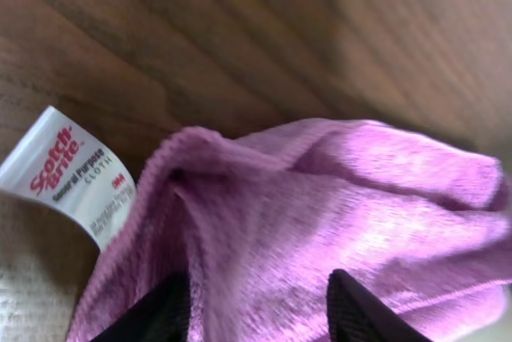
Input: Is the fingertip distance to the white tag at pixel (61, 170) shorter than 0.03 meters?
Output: nope
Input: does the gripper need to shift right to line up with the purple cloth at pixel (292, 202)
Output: yep
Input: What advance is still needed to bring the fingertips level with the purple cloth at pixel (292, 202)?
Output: 1.3 inches
